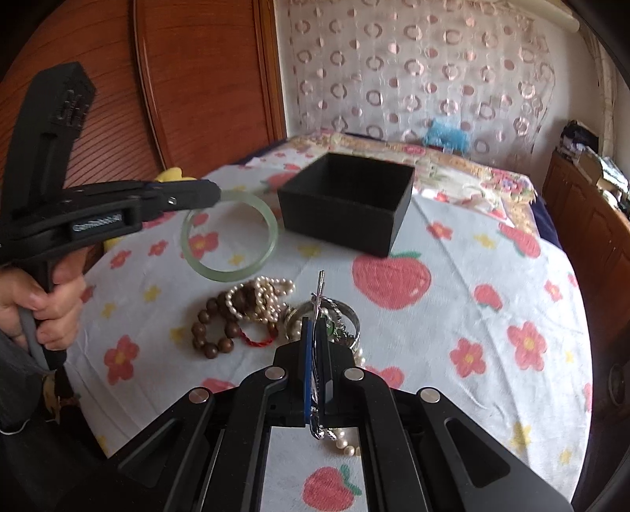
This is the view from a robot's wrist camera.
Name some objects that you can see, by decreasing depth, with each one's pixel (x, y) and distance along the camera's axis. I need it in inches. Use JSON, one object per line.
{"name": "black open box", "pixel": [378, 243], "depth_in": 9.2}
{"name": "brown wooden bead bracelet", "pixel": [243, 300], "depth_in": 7.7}
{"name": "silver bangle", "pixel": [336, 309], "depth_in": 7.7}
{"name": "red braided bracelet", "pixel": [273, 331], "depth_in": 7.6}
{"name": "white pearl necklace", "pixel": [269, 307], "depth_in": 7.4}

